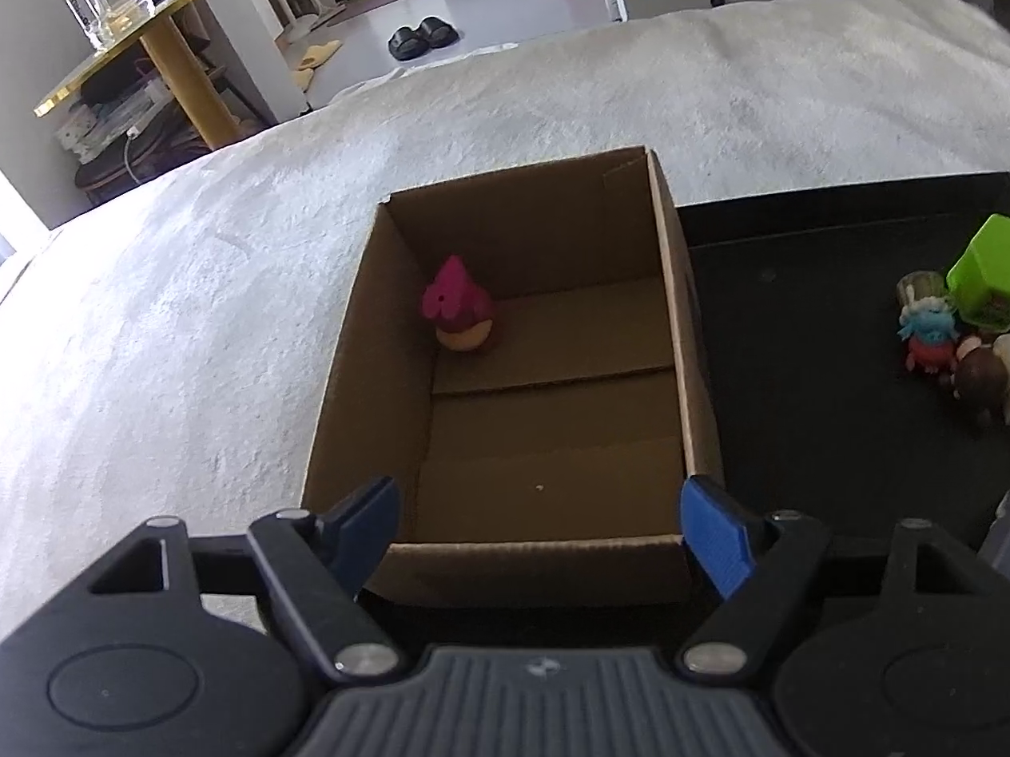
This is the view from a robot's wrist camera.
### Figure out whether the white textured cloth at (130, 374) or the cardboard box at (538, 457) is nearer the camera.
cardboard box

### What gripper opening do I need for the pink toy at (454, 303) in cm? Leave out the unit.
3.3

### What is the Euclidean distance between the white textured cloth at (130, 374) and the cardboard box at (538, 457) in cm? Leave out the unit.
43.7

